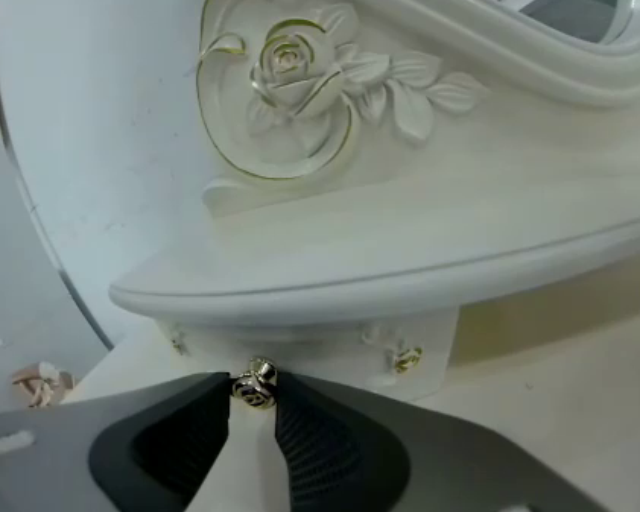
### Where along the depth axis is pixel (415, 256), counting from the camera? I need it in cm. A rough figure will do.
roughly 8 centimetres

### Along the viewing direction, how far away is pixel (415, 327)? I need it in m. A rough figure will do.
roughly 0.09 metres

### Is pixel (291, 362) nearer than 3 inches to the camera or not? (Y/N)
N

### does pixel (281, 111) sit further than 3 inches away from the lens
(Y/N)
Y

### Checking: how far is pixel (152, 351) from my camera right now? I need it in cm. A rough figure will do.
roughly 19 centimetres

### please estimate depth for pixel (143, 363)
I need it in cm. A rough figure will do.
roughly 17 centimetres

